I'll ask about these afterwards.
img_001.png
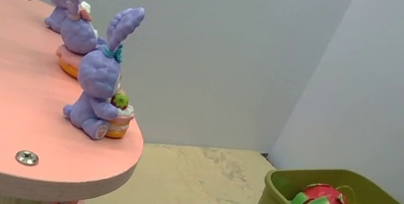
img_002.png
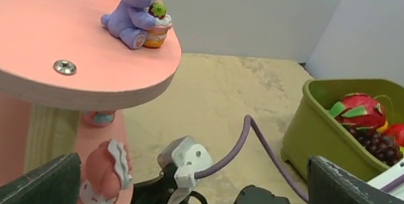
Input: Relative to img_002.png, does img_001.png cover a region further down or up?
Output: up
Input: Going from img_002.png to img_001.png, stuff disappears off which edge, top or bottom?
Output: bottom
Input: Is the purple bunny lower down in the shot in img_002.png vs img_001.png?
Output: no
